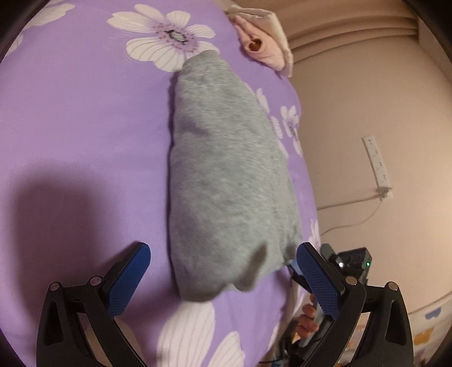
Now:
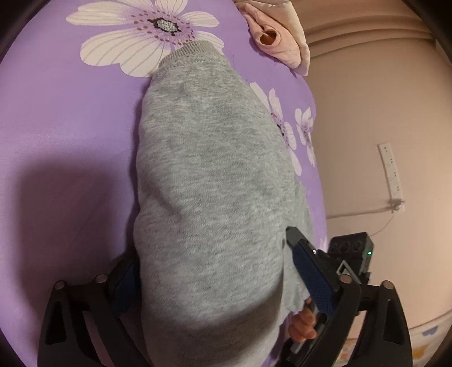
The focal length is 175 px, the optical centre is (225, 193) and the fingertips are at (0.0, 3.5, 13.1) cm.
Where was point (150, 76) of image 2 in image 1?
[175, 72]
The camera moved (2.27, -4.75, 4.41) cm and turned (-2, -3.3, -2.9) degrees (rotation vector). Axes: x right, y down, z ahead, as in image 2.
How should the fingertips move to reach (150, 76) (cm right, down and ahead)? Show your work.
Match in image 1: (175, 72)
Lens distortion: too large to triangulate
Depth: about 11.6 cm
Right of the camera: about -6.5 cm
Down from the camera: about -10.2 cm
From the fingertips = (right, down, depth) - fingertips = (-6.5, -10.2, 11.6) - (0.0, 3.5, 13.1) = (-6.5, -13.7, -1.5) cm
Would closing now pinch that exact spot? no
